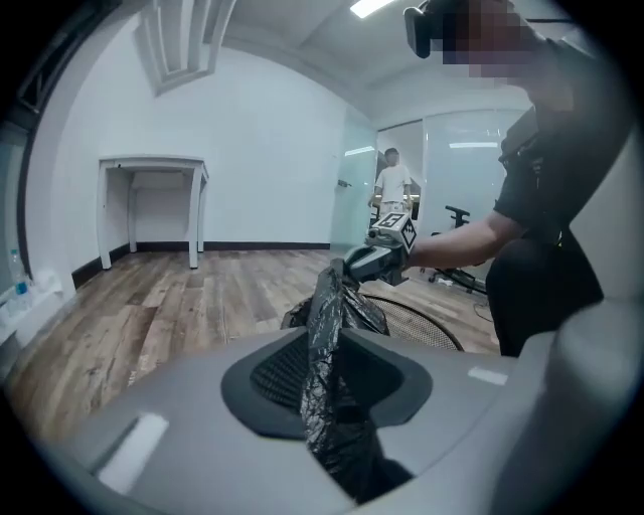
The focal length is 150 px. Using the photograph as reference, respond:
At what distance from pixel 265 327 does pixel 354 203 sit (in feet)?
7.625

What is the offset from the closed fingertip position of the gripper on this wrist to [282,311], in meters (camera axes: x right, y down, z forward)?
(-0.179, 0.201, 0.536)

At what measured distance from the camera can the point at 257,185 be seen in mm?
1543

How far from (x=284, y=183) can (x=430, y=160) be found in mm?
2059

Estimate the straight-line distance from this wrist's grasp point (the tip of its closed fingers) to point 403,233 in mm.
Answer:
268

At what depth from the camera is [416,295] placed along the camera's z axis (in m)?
0.969

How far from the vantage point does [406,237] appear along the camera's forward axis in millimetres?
302

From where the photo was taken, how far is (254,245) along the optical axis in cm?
168.3

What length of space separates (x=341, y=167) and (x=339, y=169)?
2.10 inches

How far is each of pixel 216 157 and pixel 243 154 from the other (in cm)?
27.9

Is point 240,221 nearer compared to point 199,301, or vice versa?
point 199,301

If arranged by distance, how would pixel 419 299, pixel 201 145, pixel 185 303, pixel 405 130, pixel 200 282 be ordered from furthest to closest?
pixel 405 130 > pixel 201 145 > pixel 419 299 > pixel 200 282 > pixel 185 303

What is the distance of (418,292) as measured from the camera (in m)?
1.025

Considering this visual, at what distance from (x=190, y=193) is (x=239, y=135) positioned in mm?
805

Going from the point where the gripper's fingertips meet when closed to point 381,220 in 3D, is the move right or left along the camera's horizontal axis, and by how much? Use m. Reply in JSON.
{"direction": "right", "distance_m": 0.146}

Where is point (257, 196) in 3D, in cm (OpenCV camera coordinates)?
(-71.2, -65.5, 157.6)

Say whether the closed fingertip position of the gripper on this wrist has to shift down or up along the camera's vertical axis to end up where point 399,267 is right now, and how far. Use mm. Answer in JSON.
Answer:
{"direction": "up", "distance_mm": 25}

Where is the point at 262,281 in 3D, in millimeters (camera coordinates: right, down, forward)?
(-374, 170, 931)

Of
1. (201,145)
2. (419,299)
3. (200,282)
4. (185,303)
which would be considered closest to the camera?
(185,303)

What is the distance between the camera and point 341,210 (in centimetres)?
229.0

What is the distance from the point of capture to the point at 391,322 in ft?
2.104

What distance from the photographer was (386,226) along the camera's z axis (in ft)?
1.066

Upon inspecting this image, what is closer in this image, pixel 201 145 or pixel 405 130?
pixel 201 145

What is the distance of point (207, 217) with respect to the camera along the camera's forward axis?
4.387ft

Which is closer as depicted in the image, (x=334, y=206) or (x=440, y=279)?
(x=440, y=279)

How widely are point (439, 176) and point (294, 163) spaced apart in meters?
1.950

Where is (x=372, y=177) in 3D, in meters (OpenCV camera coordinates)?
(0.948, -1.403, 2.501)
